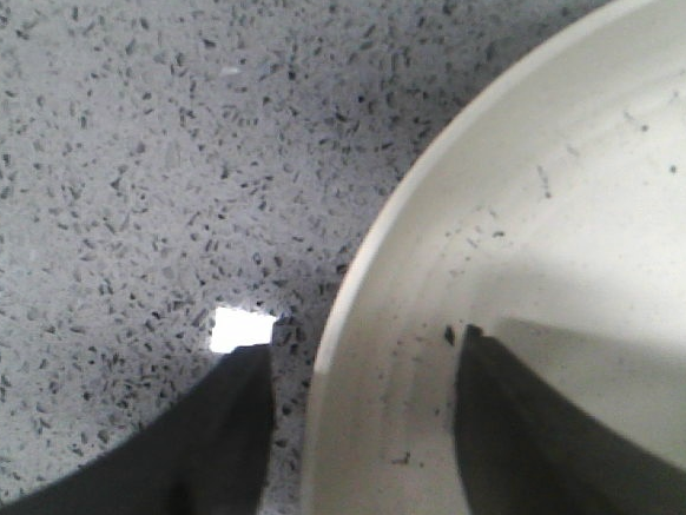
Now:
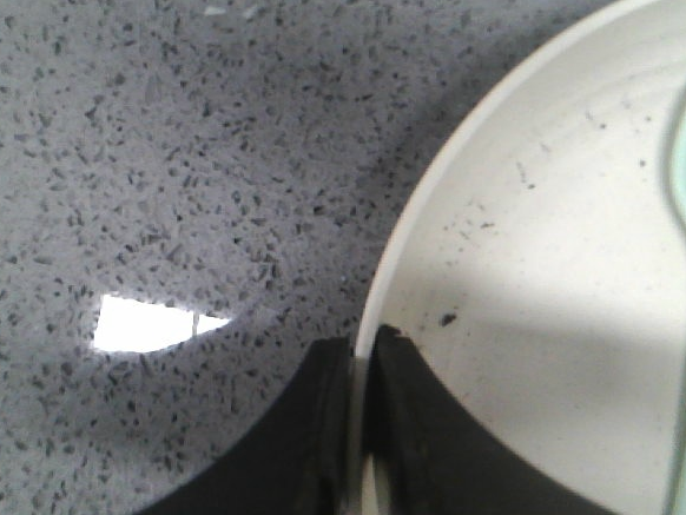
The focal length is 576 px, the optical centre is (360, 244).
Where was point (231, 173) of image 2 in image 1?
[251, 235]
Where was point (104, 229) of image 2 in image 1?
[132, 296]
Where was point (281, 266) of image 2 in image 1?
[304, 329]
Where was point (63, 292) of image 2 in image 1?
[97, 360]
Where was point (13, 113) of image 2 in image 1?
[47, 188]
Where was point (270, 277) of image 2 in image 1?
[294, 340]
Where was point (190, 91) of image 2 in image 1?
[208, 154]
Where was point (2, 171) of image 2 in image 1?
[39, 244]
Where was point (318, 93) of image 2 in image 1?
[336, 146]
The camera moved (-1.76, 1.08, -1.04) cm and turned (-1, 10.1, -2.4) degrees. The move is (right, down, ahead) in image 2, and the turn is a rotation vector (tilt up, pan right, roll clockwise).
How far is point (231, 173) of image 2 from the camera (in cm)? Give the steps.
Match in image 1: (251, 235)
Lens distortion: small
With the camera's turn undone = (251, 235) rotated by (1, -10.1, 2.4) degrees = (142, 217)
Disparity in x = 142 - 231 = -89 px
Pixels from centre = 142 - 360 = -218 px
Depth = (focal length · move right - pixels from centre · move ahead) / disparity = (576 · (-1.76) - (-218) · (-1.04)) / (-89) = (-1013.76 - 226.72) / (-89) = -1240.48 / (-89) = 13.9 cm
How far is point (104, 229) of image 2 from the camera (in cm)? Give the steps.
Match in image 1: (132, 296)
Lens distortion: small
With the camera's turn undone = (132, 296) rotated by (1, -10.1, 2.4) degrees = (3, 277)
Disparity in x = 3 - 104 = -101 px
Pixels from centre = 3 - 360 = -357 px
Depth = (focal length · move right - pixels from centre · move ahead) / disparity = (576 · (-1.76) - (-357) · (-1.04)) / (-101) = (-1013.76 - 371.28) / (-101) = -1385.04 / (-101) = 13.7 cm
